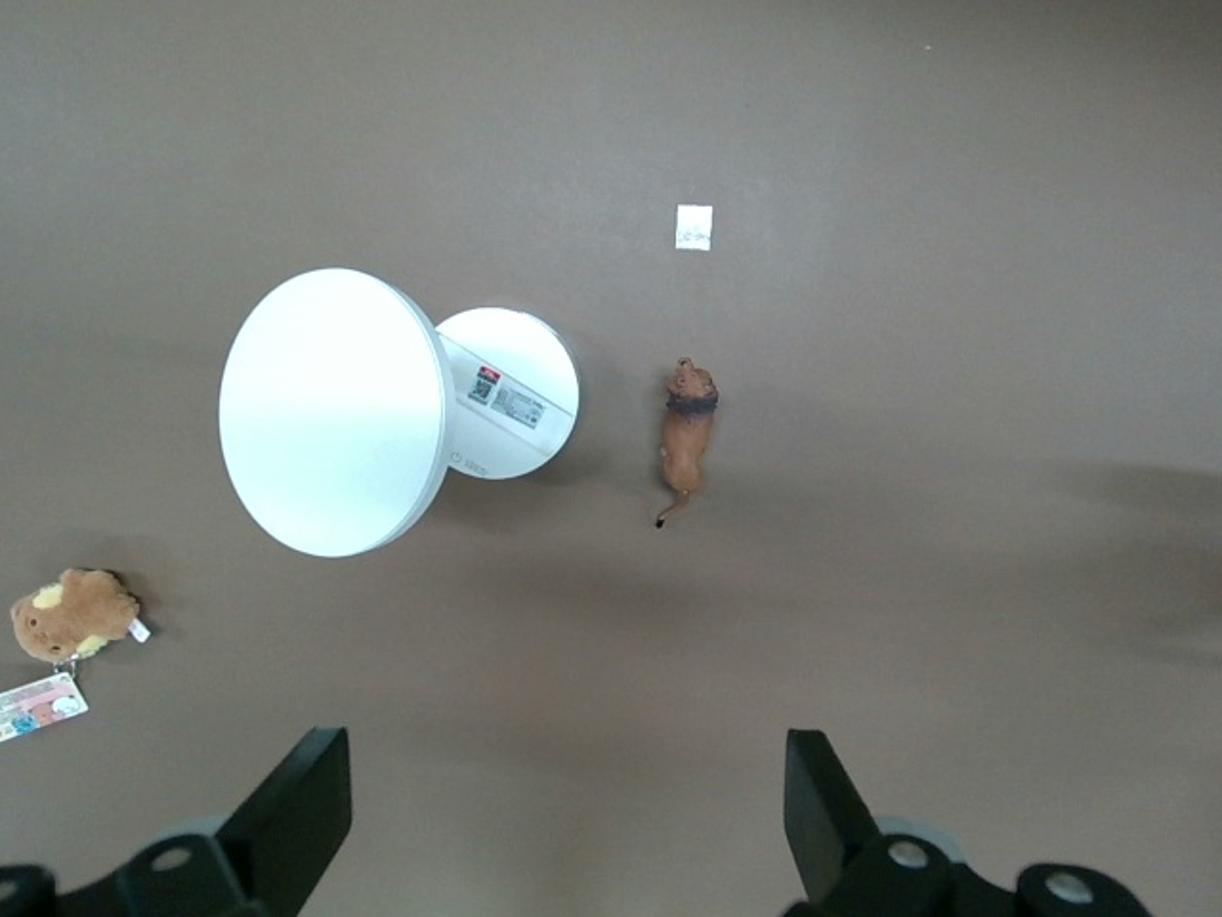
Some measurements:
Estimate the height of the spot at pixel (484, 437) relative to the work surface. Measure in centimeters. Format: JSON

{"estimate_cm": 3.0}

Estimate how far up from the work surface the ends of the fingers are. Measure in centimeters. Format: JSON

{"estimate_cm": 38.6}

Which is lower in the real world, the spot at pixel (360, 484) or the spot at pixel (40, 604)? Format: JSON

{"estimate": "spot at pixel (40, 604)"}

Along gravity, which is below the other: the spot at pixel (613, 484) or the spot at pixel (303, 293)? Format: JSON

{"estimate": "spot at pixel (613, 484)"}

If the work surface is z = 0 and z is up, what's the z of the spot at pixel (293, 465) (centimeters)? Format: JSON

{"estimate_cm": 24.0}

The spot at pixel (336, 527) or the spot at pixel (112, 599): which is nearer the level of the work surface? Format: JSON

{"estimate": "spot at pixel (112, 599)"}

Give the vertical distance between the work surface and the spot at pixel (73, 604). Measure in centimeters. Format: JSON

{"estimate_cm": 3.4}

